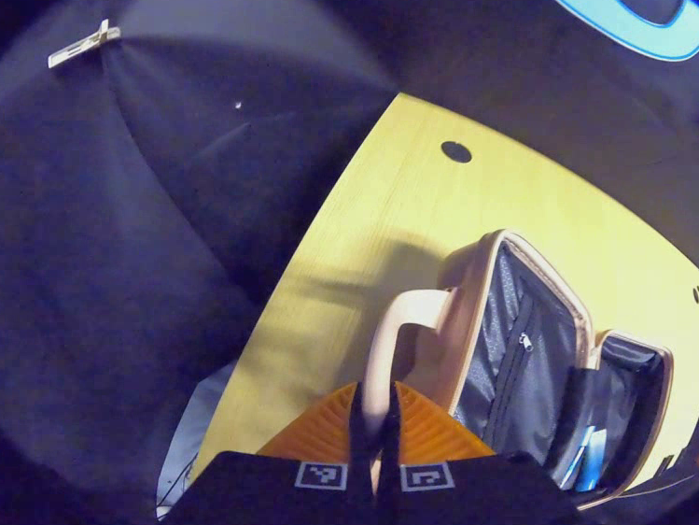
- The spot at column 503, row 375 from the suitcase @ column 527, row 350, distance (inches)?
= 1.5
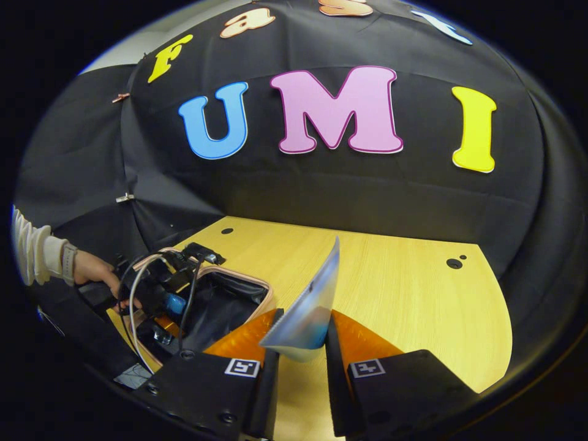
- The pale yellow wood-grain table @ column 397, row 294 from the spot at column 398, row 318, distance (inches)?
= 3.2
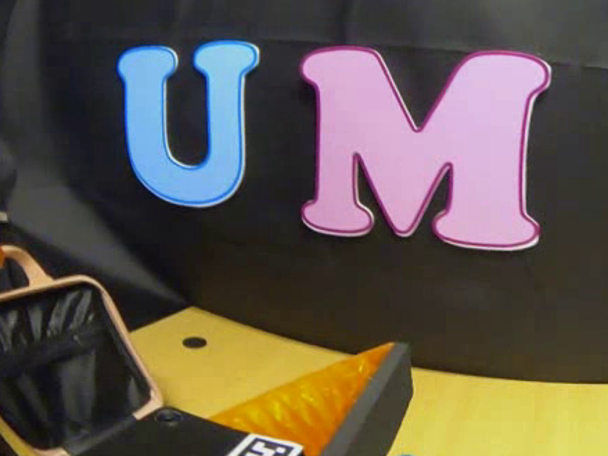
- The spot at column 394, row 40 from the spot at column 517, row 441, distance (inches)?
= 27.4
